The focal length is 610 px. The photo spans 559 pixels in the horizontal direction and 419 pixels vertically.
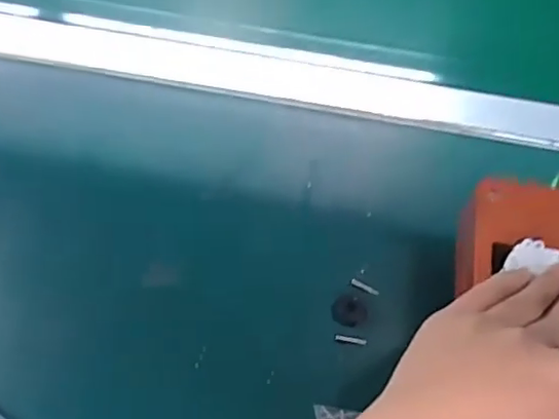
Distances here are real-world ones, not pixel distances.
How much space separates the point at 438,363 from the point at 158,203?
22.8cm

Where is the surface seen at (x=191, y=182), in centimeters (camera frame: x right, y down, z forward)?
(-6.1, -1.9, 42.9)

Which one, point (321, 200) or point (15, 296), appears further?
point (321, 200)

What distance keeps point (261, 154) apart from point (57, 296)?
168 mm

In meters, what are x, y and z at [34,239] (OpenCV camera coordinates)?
(-0.161, 0.020, 0.404)

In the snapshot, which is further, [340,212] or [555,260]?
[340,212]

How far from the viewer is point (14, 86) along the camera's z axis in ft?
1.48

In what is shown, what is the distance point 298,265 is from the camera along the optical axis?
1.326 feet

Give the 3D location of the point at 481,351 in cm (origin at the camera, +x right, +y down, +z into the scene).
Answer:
(8.6, 6.1, 25.8)

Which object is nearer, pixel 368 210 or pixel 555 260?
pixel 555 260

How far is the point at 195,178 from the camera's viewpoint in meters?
0.43

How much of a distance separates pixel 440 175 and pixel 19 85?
1.022ft

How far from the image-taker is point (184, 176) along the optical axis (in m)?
0.43

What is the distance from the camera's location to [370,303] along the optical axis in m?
0.39

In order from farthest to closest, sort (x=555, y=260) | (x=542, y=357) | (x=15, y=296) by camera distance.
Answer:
(x=15, y=296), (x=555, y=260), (x=542, y=357)

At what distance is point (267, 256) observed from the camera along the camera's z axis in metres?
0.41

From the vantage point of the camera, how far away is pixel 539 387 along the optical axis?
24.6 cm

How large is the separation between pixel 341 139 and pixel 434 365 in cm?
22.6

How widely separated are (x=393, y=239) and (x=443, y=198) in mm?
49

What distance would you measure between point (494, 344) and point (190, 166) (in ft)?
0.82

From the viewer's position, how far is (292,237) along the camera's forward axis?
0.41m

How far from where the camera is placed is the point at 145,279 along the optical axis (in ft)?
1.29

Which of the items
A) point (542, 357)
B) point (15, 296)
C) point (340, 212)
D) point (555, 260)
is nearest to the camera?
point (542, 357)
